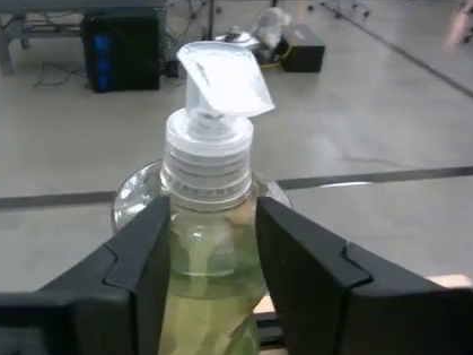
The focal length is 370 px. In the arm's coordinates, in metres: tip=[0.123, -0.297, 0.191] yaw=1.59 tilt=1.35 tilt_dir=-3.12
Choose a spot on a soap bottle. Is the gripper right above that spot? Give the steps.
Soap bottle: pixel (209, 234)
Spot straight below the gripper: (222, 215)
Gap right in the image ≈ -0.004 m
Gap up in the image ≈ -0.005 m
Image right, in the arm's axes = (cos(yaw), sin(yaw)) = (cos(1.59), sin(1.59)) = (-0.019, 1.000)
Image up, in the arm's axes = (-sin(yaw), cos(yaw)) = (-1.000, -0.019)
Move = gap right × image right + gap up × image up = -0.004 × (-0.019, 1.000) + (-0.005) × (-1.000, -0.019) = (0.005, -0.004) m
Target = tip + move = (0.123, -0.297) + (0.005, -0.004) = (0.128, -0.301) m
Distance to move = √(0.005² + (-0.004)²) = 0.006 m
Lined up (within 0.02 m)? 0.006 < 0.02, so yes
